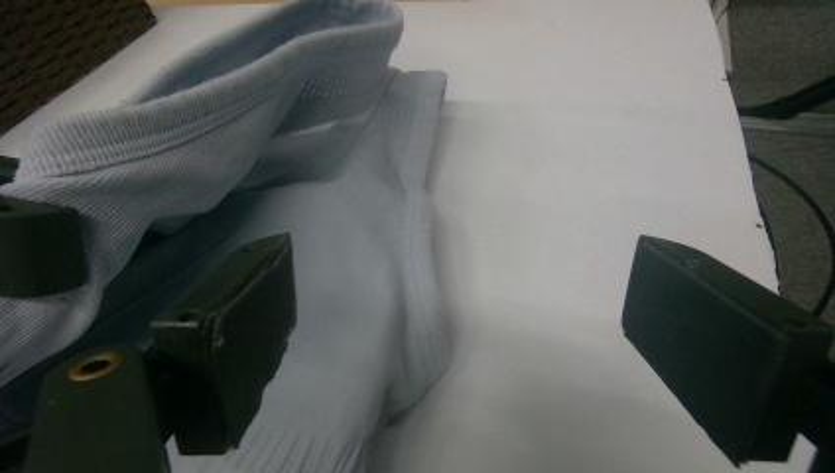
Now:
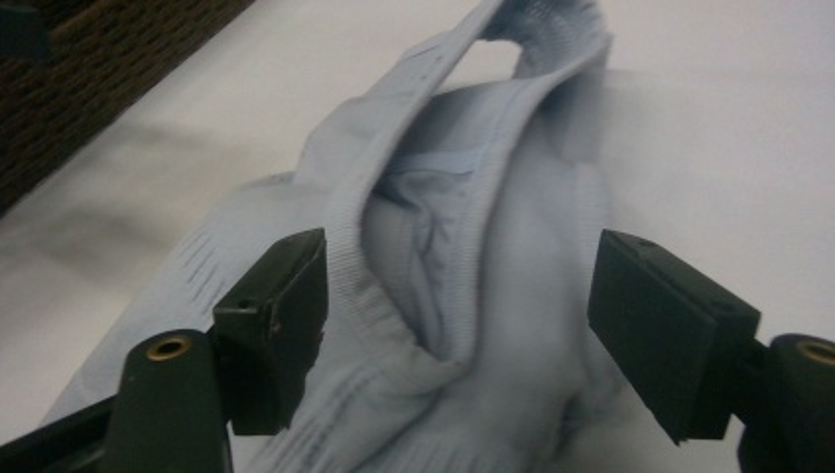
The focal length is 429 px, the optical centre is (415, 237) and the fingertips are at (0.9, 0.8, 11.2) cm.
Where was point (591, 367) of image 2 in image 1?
[408, 360]
